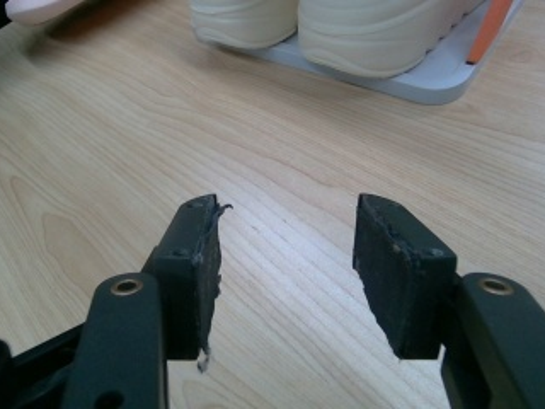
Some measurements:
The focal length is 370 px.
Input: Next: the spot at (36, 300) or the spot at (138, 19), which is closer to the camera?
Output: The spot at (36, 300) is the nearer one.
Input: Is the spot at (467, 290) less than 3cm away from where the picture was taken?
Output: No.
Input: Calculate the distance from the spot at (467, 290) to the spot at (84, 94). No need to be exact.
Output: About 34cm, straight-line.
